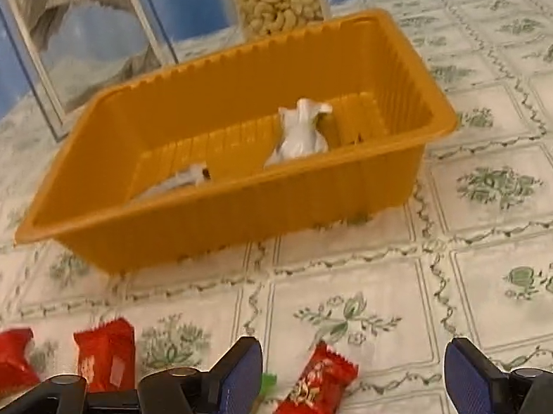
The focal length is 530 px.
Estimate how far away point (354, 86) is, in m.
0.44
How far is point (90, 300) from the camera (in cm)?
31.3
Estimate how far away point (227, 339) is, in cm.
26.7
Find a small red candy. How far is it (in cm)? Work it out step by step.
Position in the image: (316, 387)
Edge pixels: (299, 379), (339, 404)
Apparent span = √((339 - 299)² + (404 - 379)²) = 47 px
Physical span ≈ 2.0 cm
Distance from the camera = focal length × physical span / apparent span = 530 × 2.0 / 47 = 22.6 cm
